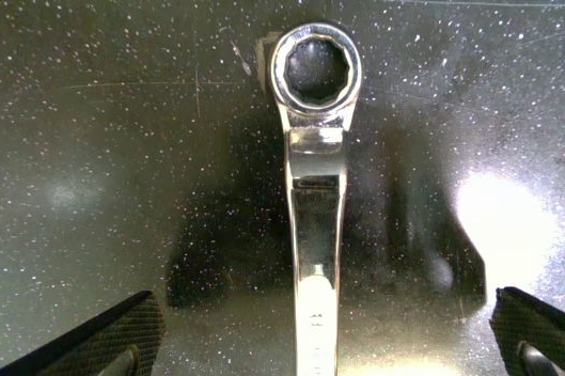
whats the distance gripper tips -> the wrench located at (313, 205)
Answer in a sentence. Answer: From the end effector fingertips to the wrench located at (313, 205) it is 31 mm.
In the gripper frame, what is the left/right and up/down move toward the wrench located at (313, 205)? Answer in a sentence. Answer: Move the gripper 2 mm to the left and 30 mm up.
